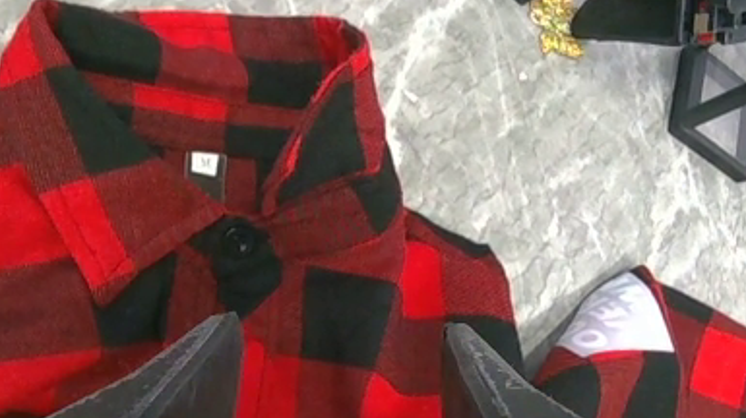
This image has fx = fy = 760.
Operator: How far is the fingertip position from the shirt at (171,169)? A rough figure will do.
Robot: 15 cm.
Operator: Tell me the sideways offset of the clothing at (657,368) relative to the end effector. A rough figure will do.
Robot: 14 cm to the right.
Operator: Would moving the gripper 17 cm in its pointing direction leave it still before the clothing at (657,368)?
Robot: No.
